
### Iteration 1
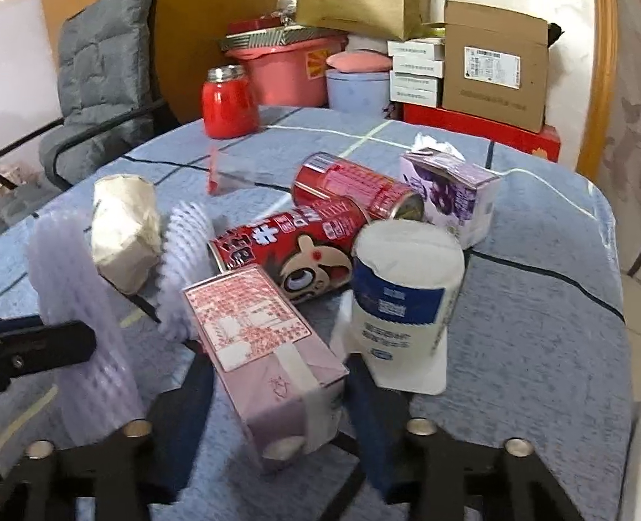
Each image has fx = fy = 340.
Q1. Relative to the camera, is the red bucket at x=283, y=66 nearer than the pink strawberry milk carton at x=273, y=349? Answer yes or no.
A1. No.


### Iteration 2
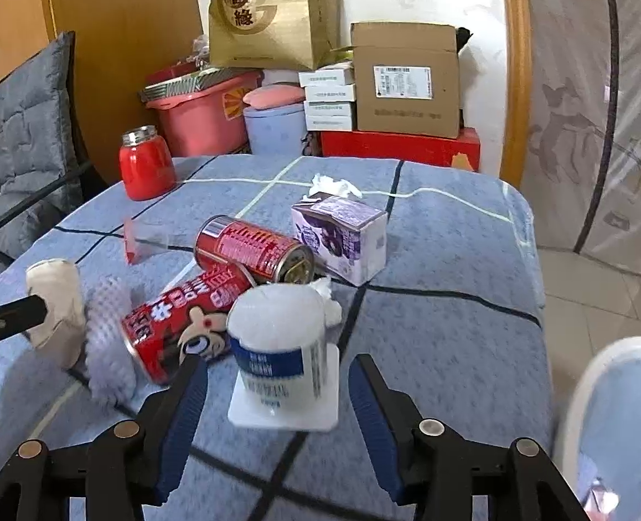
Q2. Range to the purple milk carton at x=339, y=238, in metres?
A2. Maybe 0.252 metres.

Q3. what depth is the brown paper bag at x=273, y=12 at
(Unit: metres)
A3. 0.618 metres, roughly.

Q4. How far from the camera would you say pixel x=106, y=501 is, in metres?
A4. That's 0.043 metres.

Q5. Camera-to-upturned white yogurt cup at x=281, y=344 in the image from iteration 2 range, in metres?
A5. Depth: 0.143 metres.

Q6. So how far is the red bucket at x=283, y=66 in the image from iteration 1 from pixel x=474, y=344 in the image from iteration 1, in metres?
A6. Close to 0.808 metres.


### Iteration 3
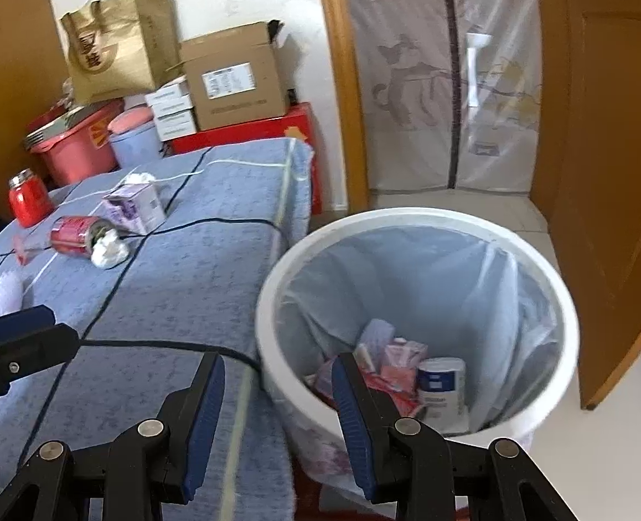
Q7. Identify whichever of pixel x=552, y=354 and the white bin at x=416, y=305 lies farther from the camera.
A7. Farther: the white bin at x=416, y=305

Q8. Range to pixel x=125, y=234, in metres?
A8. Pixel x=125, y=234 sits about 0.368 metres away.

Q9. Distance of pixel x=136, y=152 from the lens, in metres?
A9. It's roughly 0.870 metres from the lens.

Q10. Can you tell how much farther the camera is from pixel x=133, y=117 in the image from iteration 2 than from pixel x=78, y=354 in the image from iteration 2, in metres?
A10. It's 0.580 metres farther away.

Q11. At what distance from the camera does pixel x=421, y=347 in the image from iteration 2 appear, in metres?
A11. Approximately 0.206 metres.


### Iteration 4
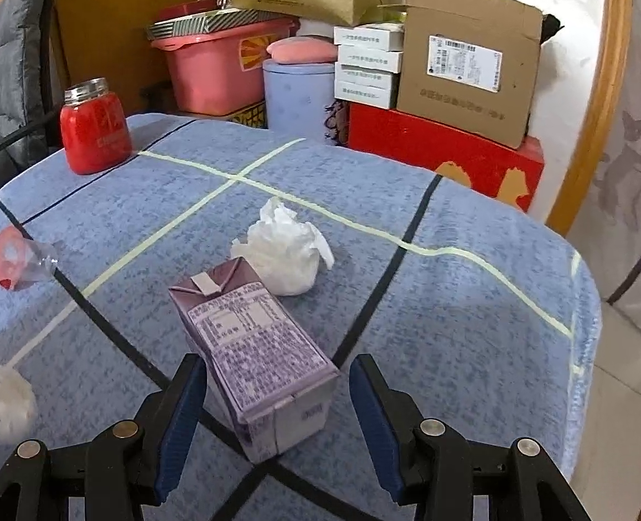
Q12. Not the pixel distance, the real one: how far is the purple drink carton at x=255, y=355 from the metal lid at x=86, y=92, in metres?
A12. Straight line: 0.356 metres.

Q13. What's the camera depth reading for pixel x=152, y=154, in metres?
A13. 0.331 metres or so.


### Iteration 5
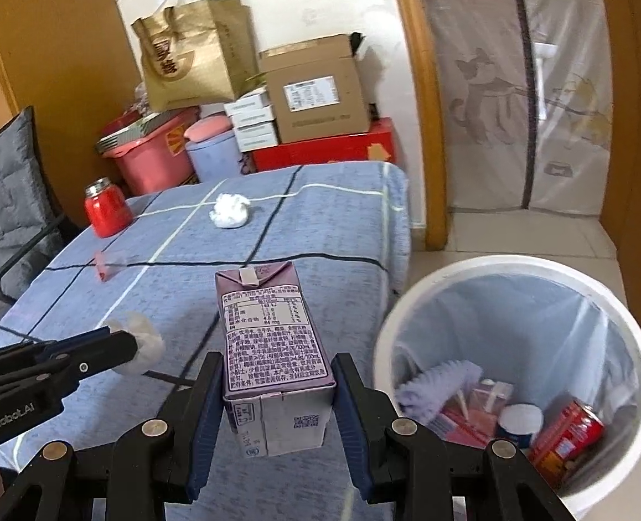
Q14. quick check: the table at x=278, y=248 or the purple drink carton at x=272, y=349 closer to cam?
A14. Looks like the purple drink carton.


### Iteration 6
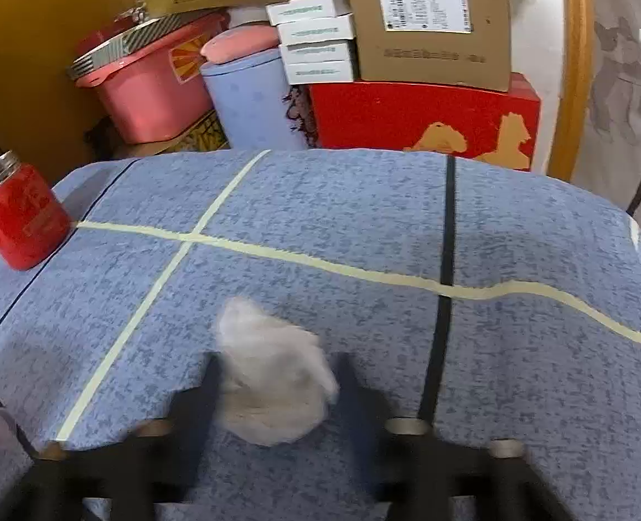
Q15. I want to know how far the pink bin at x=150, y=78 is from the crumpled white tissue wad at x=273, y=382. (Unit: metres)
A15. They're about 0.629 metres apart.

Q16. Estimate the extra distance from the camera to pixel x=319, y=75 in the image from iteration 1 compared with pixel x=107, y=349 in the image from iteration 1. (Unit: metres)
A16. Close to 0.714 metres.

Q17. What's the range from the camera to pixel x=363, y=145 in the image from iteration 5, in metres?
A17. I'd say 0.862 metres.

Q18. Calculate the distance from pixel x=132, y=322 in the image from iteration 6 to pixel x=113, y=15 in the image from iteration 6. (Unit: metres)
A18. 0.814 metres or so.

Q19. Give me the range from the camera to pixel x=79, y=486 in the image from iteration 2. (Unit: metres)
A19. I'd estimate 0.051 metres.

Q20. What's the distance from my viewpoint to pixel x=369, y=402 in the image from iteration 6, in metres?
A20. It's roughly 0.086 metres from the lens.

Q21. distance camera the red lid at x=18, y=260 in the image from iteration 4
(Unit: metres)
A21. It's 0.183 metres away.

